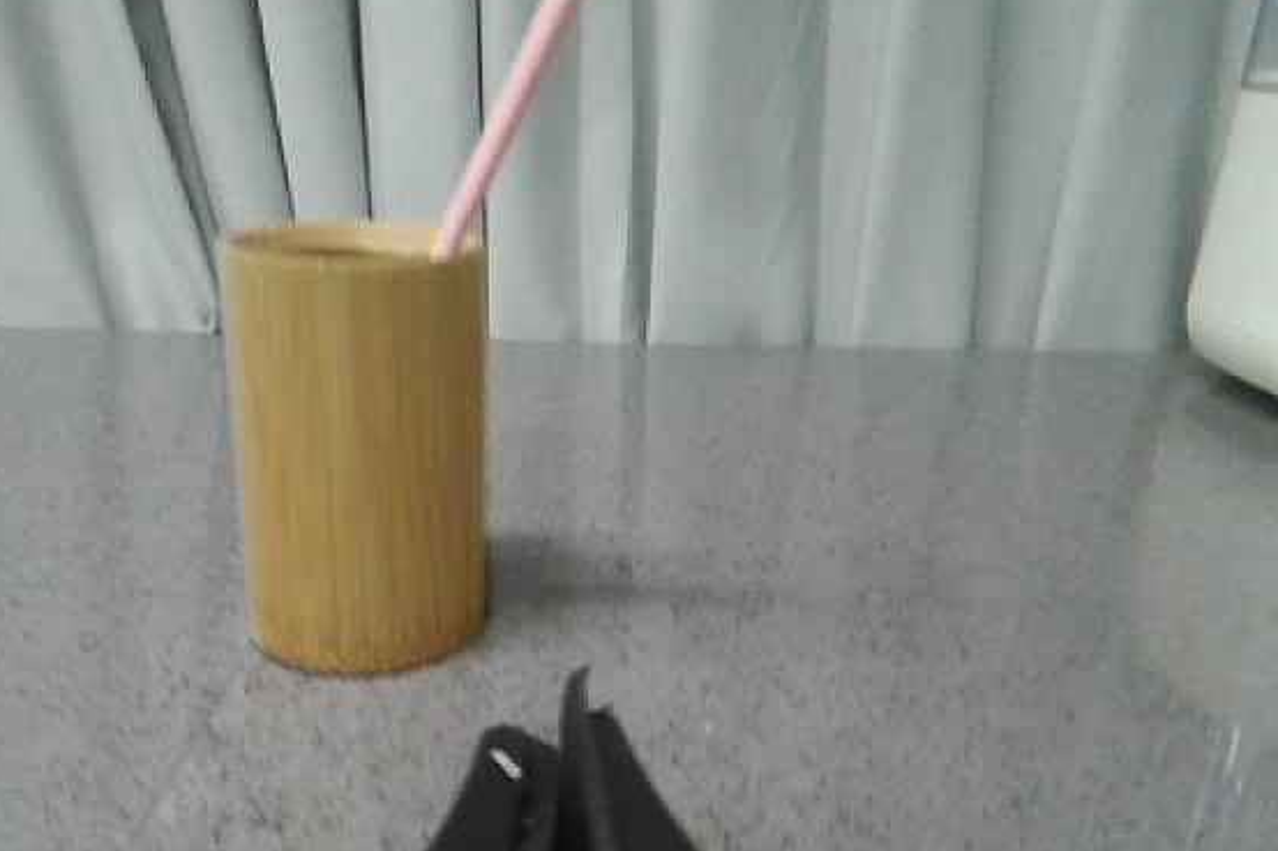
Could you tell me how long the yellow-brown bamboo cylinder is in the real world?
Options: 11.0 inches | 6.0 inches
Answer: 6.0 inches
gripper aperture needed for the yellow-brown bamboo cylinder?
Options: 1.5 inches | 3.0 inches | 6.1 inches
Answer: 3.0 inches
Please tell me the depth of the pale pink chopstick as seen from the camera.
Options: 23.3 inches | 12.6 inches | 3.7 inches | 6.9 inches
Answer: 12.6 inches
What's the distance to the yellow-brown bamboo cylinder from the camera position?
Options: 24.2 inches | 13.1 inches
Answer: 13.1 inches
